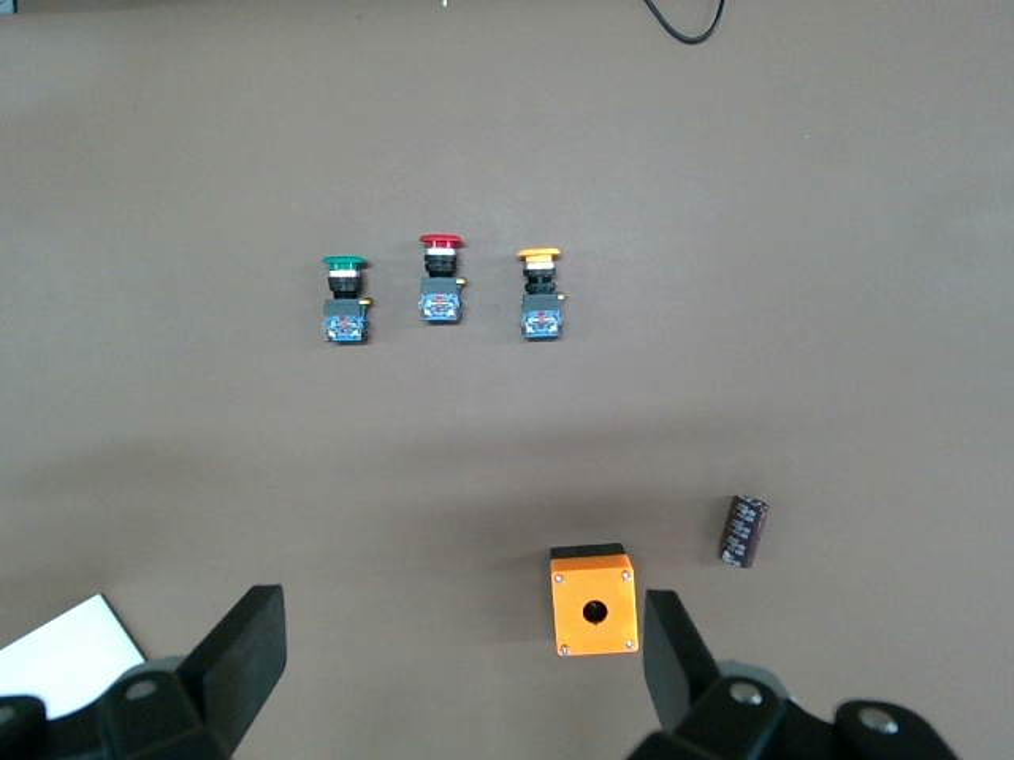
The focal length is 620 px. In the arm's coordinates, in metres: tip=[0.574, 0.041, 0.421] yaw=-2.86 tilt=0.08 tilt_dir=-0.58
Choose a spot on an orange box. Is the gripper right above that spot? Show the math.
Orange box: at (590, 577)
Where the gripper would land: (519, 420)
Gap right in the image ≈ 0.062 m
Gap up in the image ≈ -0.132 m
Image right, in the arm's axes = (cos(yaw), sin(yaw)) = (cos(-2.86), sin(-2.86)) = (-0.961, -0.278)
Image up, in the arm's axes = (-sin(yaw), cos(yaw)) = (0.278, -0.961)
Move = gap right × image right + gap up × image up = 0.062 × (-0.961, -0.278) + (-0.132) × (0.278, -0.961) = (-0.096, 0.110) m
New position = tip + move = (0.574, 0.041) + (-0.096, 0.110) = (0.478, 0.151) m
Distance to move = √((-0.096)² + 0.110²) = 0.146 m
Lined up (within 0.02 m)? 0.146 ≥ 0.02, so no
